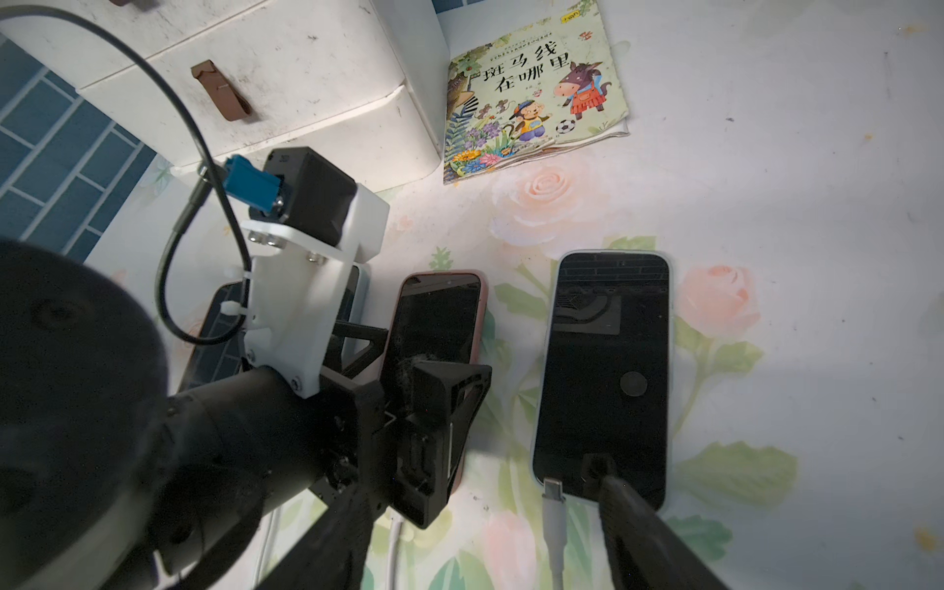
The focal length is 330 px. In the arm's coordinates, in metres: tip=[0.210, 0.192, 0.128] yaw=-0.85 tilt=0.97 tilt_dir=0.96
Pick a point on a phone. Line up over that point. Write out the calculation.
Phone: pixel (604, 386)
Spot straight below the gripper: (542, 491)
Offset right in the picture ≈ 0.043 m
Offset up in the picture ≈ 0.053 m
Picture right, in the arm's axes = (cos(yaw), sin(yaw)) = (cos(-0.85), sin(-0.85)) = (0.660, -0.751)
Picture up, in the arm's axes = (-sin(yaw), cos(yaw)) = (0.751, 0.660)
Move = offset right × picture right + offset up × picture up = 0.043 × (0.660, -0.751) + 0.053 × (0.751, 0.660) = (0.068, 0.003) m
Target = tip + move = (0.210, 0.192) + (0.068, 0.003) = (0.278, 0.195) m
Distance to move = √(0.068² + 0.003²) = 0.068 m
Lined up before the move (within 0.02 m)? 0.068 ≥ 0.02, so no
